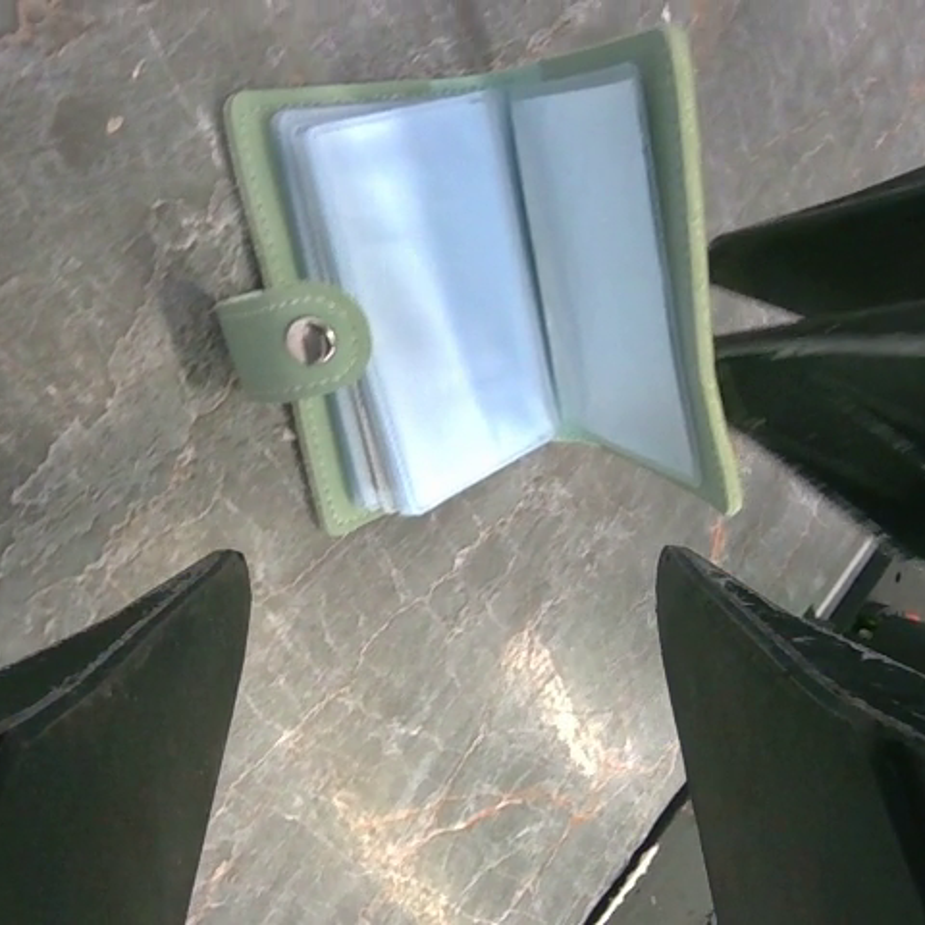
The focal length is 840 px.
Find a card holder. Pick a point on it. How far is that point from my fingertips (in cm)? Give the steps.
Where the fingertips would meet: pixel (449, 569), depth ≈ 14.9 cm
Card holder: pixel (473, 207), depth ≈ 21.0 cm
Ahead = object depth - fingertip depth = 21.0 - 14.9 = 6.1 cm
Right of the fingertips ≈ 0.5 cm
Down from the fingertips ≈ -8.4 cm
Distance = √(ahead² + right² + down²) = √(6.1² + 0.5² + (-8.4)²) = 10.4 cm
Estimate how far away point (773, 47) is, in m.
0.31
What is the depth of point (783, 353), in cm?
18.3
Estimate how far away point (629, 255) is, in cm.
19.3
